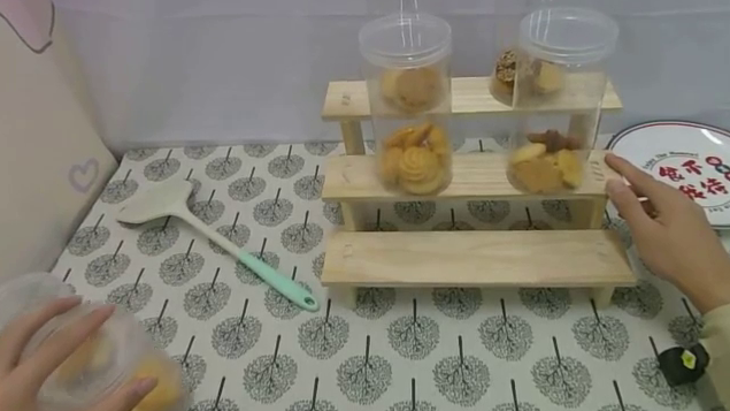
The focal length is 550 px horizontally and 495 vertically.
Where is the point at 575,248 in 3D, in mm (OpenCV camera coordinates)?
(205, 45, 534)

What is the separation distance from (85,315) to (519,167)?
383 millimetres

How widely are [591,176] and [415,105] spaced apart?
0.186 m

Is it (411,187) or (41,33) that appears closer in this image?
(411,187)

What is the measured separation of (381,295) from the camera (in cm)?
59.2

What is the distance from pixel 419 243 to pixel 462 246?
1.72 inches

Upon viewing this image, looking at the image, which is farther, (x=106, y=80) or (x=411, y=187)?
(x=106, y=80)

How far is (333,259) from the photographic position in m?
0.563

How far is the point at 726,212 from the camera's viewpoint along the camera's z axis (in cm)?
60.4

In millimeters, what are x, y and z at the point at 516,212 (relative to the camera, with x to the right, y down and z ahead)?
(179, 9, 646)

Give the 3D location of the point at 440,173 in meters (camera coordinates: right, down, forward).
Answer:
(0.072, -0.033, 0.514)

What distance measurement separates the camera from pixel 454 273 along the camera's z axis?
529 mm

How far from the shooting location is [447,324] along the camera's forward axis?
557 millimetres

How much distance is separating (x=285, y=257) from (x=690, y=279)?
0.402m

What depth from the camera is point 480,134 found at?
0.758 metres

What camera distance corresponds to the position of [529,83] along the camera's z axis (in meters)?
0.496

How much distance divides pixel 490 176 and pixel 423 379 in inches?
8.51

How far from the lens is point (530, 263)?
526mm

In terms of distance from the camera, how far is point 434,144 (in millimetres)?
515

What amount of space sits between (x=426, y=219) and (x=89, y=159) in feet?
1.499
